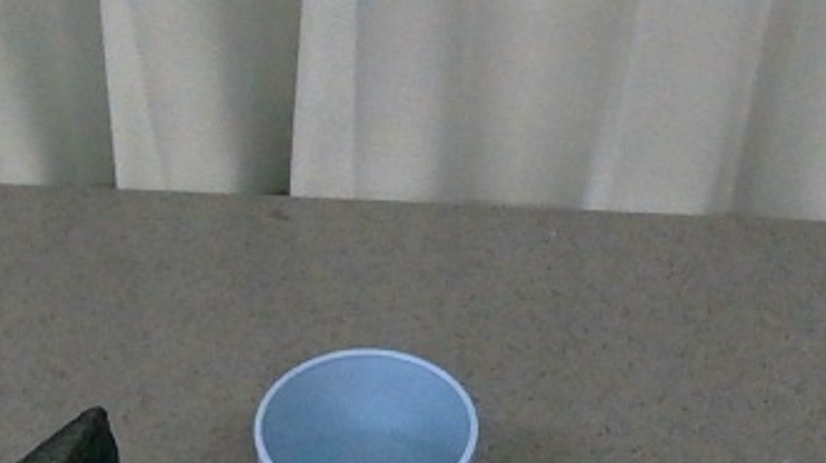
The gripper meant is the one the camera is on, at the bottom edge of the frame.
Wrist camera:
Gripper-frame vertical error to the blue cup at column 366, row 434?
down 0.201 m
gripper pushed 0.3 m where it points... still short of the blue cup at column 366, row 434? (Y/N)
N
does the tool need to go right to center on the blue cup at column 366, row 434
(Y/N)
N
